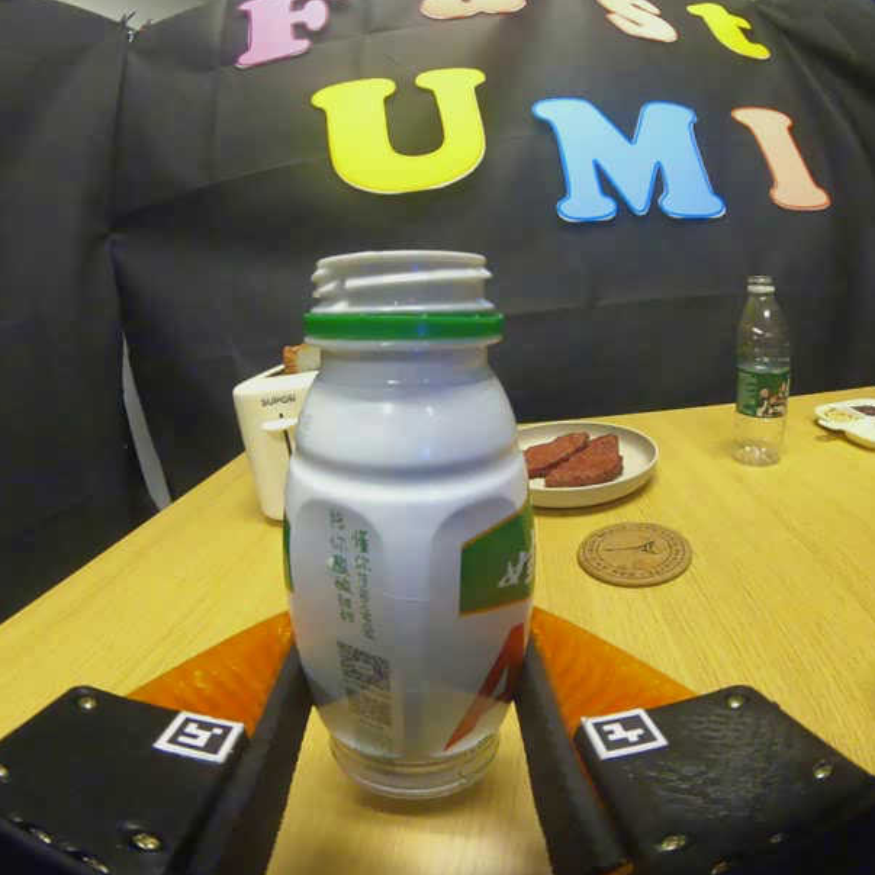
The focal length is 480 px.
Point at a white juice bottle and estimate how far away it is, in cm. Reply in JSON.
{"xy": [407, 517], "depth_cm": 7.8}
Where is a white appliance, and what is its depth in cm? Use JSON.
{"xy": [269, 440], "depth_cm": 40.3}
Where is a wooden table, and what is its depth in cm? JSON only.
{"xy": [782, 605], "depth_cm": 21.0}
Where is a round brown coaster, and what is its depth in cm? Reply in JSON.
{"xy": [633, 553], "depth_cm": 30.7}
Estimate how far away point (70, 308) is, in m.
0.619
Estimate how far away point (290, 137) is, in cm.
66.5
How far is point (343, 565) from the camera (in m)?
0.083
